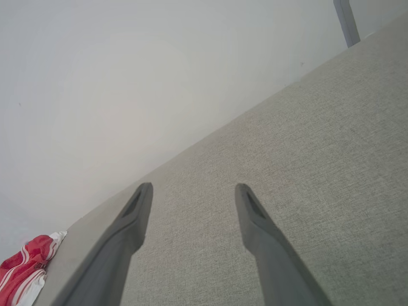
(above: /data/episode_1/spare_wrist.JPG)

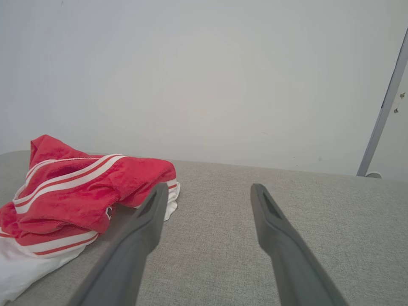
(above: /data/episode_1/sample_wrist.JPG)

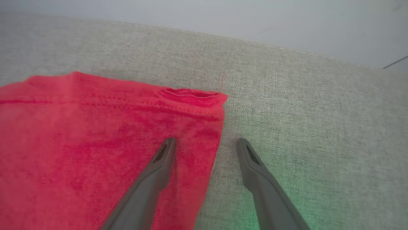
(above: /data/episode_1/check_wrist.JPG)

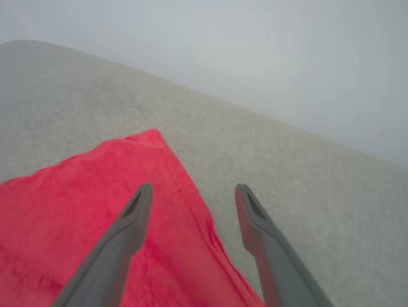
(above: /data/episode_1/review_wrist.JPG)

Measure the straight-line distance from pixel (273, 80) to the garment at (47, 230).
39.5 cm
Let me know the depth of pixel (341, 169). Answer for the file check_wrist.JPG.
10.8 cm
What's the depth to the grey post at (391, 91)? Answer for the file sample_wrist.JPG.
47.7 cm
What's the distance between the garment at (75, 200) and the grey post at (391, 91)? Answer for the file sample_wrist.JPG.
66.3 cm
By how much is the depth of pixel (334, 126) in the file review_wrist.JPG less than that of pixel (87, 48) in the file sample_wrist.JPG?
10.7 cm
